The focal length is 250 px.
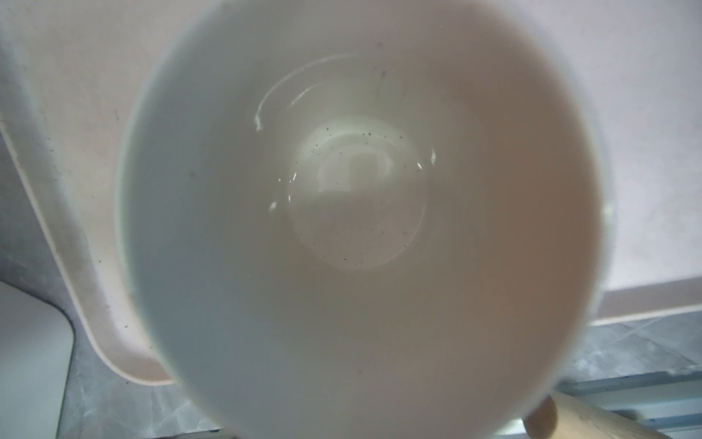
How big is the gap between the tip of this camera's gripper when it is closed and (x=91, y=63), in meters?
0.18

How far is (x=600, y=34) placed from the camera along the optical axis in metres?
0.10

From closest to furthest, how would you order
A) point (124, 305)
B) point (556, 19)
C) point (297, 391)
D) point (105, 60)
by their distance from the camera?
1. point (297, 391)
2. point (556, 19)
3. point (105, 60)
4. point (124, 305)

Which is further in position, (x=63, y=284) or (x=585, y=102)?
(x=63, y=284)

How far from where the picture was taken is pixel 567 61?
0.11 metres

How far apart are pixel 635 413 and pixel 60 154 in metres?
0.35

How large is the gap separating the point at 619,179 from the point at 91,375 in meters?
0.33

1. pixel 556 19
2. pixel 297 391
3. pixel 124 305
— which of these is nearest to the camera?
pixel 297 391

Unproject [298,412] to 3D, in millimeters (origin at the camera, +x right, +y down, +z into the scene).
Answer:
(-10, 41, 54)

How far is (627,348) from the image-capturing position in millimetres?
132

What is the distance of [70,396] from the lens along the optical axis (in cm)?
17.6

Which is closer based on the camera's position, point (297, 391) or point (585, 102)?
point (297, 391)

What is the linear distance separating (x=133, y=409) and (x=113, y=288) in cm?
8.9

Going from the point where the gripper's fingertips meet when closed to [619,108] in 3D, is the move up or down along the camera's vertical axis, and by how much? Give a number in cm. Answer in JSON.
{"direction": "up", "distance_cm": 9.5}

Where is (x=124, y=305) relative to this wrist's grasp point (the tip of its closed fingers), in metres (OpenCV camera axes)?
(-0.135, 0.002, 0.060)

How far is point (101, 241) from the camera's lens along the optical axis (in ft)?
0.48

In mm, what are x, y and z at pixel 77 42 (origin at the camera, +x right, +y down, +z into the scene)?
(-136, -83, 126)

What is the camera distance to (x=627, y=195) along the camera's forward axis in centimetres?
11.5

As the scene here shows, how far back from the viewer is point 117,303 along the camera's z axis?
0.15 meters

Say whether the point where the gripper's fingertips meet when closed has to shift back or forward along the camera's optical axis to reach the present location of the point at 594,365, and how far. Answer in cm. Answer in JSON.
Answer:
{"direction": "forward", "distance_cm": 4.1}

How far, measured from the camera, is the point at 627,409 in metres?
0.14

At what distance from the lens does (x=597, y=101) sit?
0.359 feet

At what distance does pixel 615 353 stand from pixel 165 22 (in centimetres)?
28.3

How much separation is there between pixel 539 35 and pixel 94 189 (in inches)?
9.35

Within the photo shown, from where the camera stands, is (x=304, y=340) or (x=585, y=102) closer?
(x=304, y=340)

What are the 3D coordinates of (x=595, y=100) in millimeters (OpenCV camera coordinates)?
(113, -47, 109)

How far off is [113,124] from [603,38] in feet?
0.78
